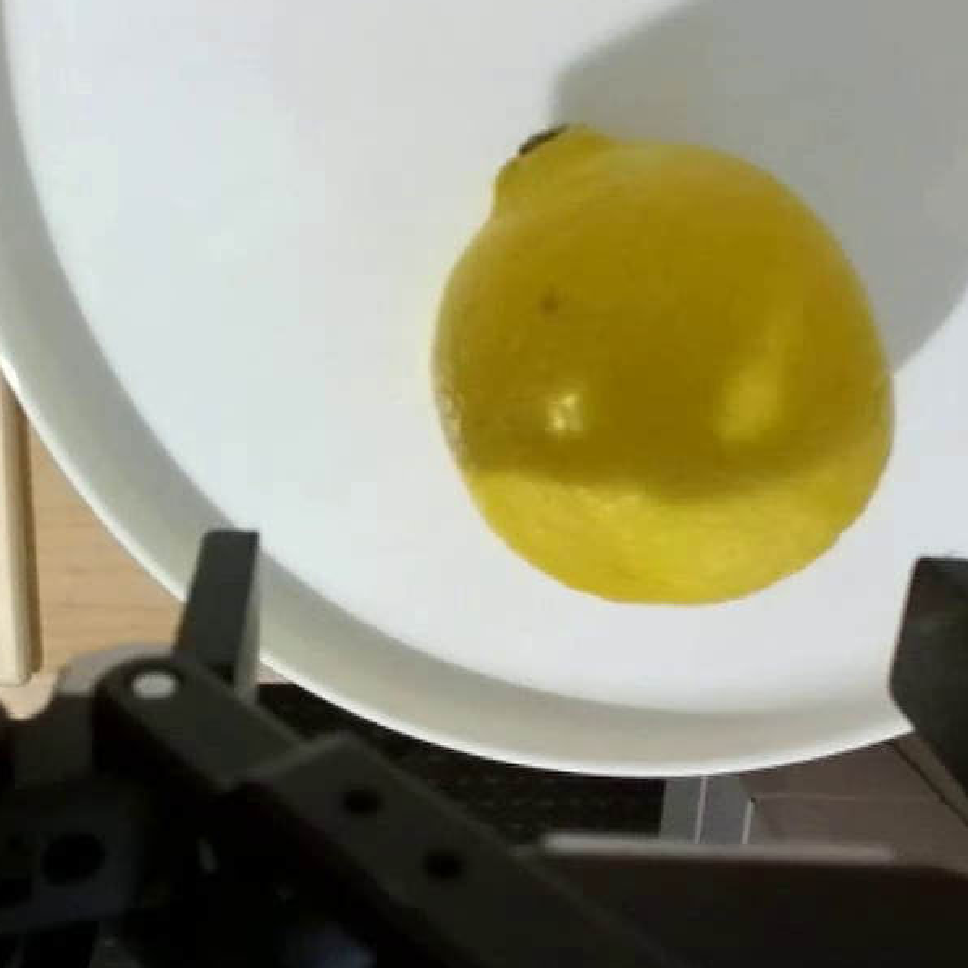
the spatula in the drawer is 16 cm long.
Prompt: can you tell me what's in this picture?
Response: a yellow lemon sits on a round white plate, with the dark jaws of a gripper reaching in from the bottom and side.

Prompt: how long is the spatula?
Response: the spatula is 16 cm long.

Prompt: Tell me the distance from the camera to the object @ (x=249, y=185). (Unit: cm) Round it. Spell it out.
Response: twenty centimetres

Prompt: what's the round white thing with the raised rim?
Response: it looks like a plate.

